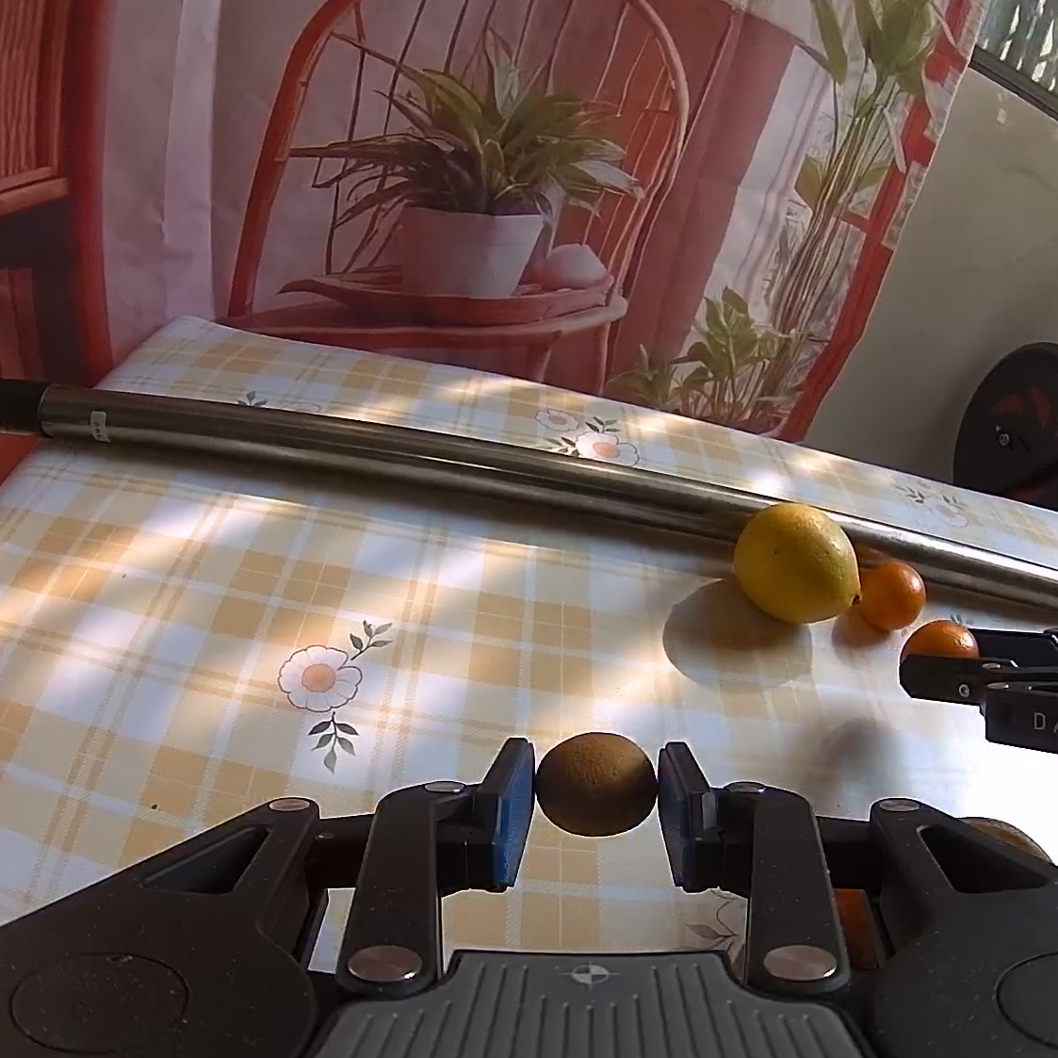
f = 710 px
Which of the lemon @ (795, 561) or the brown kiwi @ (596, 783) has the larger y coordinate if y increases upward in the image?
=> the lemon
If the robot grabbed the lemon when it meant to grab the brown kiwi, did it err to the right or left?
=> right
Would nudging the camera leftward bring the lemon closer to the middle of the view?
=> no
